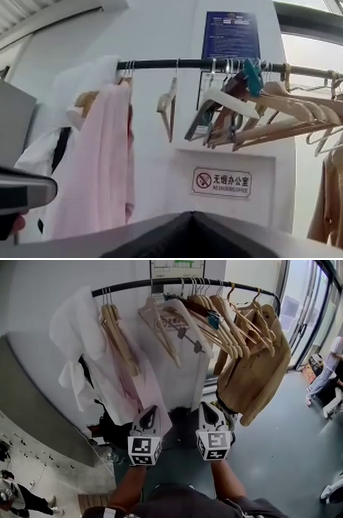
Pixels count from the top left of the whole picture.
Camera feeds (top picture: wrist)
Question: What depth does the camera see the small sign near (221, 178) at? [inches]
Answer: 27 inches

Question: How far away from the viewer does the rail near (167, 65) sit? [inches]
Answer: 18 inches

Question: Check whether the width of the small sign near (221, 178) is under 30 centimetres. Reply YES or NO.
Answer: YES

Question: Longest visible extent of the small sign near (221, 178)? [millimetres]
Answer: 247 millimetres

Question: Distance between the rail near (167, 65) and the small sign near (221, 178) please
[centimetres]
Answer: 49 centimetres

